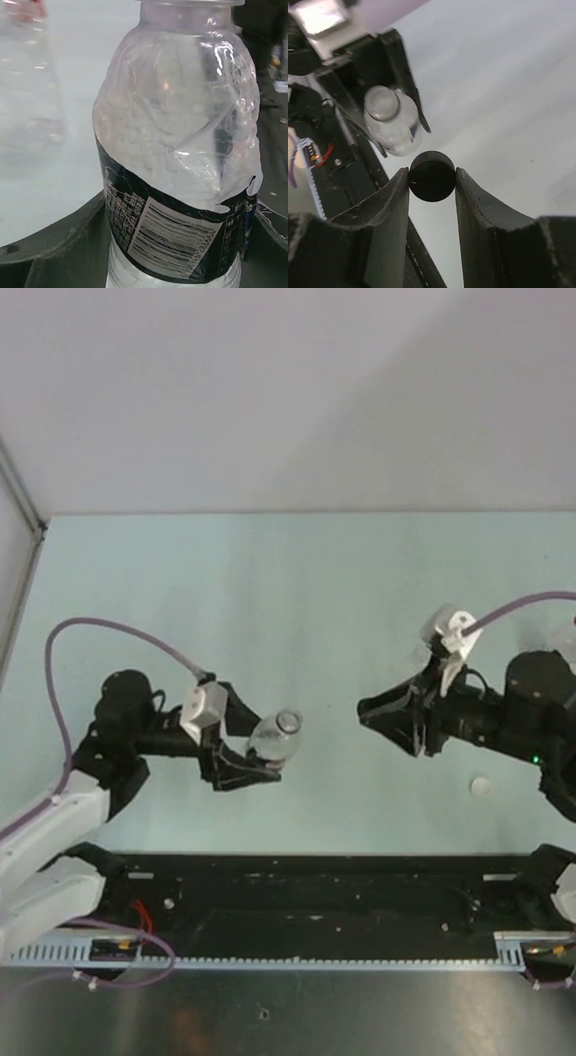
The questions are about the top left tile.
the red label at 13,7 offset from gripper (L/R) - 14 centimetres left
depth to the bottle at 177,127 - 8 centimetres
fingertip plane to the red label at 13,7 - 18 centimetres
